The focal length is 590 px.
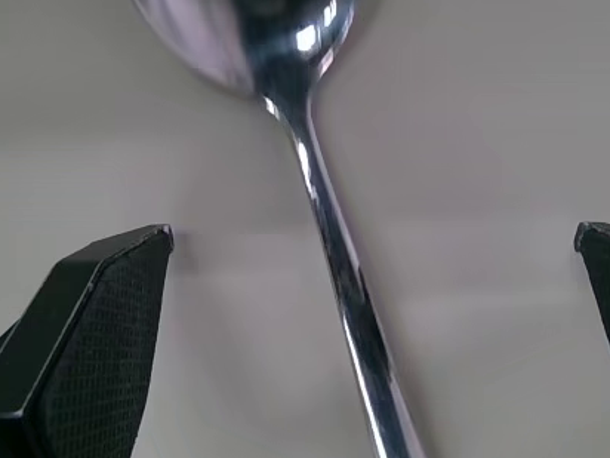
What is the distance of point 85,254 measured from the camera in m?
0.080

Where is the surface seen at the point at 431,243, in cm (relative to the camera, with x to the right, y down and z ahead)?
(2.4, 0.3, 11.1)

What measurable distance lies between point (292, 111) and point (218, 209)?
22mm

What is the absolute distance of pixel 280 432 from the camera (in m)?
0.105

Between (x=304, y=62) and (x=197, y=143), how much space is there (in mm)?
24

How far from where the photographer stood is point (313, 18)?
10.3 centimetres

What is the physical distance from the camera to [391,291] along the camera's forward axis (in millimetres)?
110

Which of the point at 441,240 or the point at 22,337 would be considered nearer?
the point at 22,337

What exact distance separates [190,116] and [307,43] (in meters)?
0.025

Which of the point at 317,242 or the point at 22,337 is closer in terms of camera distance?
the point at 22,337

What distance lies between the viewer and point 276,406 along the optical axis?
106 mm

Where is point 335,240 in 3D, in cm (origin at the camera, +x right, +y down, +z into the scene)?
(0.6, 0.2, 10.9)

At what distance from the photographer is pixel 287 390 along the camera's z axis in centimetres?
10.6

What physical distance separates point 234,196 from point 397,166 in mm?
31

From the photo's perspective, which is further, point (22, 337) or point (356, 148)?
point (356, 148)

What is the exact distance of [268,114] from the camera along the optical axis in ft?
0.356

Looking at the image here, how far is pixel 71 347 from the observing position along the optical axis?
0.211 ft

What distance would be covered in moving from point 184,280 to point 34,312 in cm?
4.1

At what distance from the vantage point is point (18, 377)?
0.060 m

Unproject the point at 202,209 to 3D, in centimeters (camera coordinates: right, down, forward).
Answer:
(-1.9, -0.4, 10.7)

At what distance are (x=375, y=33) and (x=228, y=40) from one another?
2.8 cm
